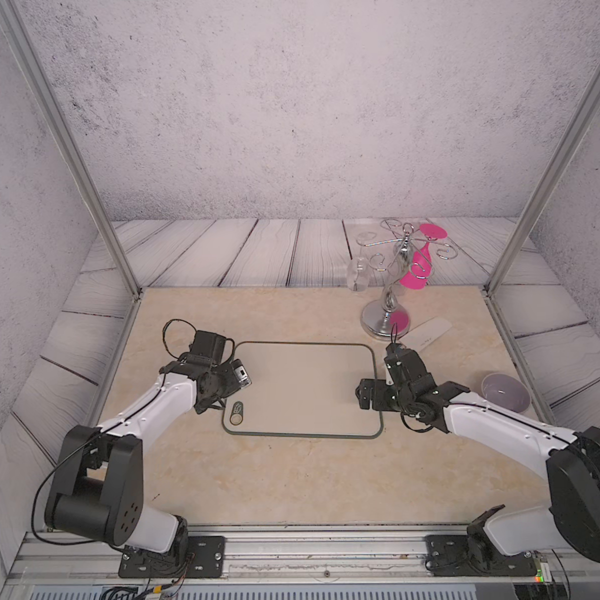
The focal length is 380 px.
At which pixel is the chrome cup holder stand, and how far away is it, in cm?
(386, 320), 113.1 cm
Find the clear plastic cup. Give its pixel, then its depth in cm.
(357, 273), 108.7 cm
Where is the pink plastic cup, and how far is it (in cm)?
(422, 263), 102.6 cm
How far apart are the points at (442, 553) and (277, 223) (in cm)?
88.2
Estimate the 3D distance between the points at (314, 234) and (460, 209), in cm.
41.6
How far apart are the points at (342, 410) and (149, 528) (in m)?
0.53
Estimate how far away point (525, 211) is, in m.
1.05
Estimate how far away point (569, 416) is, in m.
0.94
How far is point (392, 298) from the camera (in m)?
1.07
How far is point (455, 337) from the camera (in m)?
1.11
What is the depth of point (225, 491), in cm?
83.7
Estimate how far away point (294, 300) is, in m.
1.22
